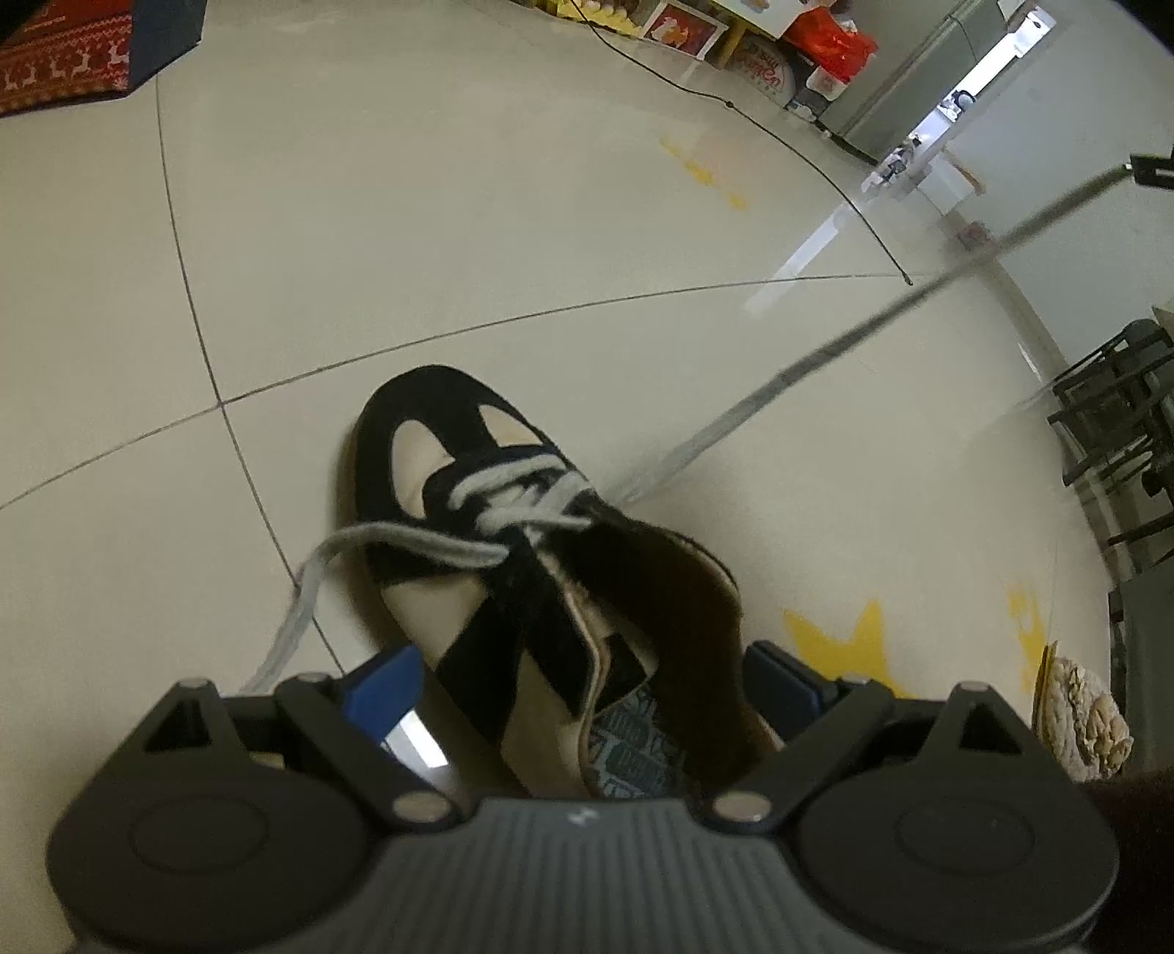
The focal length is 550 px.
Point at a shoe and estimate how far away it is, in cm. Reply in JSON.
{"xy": [580, 630], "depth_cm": 15.3}
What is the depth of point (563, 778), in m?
0.159
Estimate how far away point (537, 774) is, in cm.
16.9
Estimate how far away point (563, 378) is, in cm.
31.9
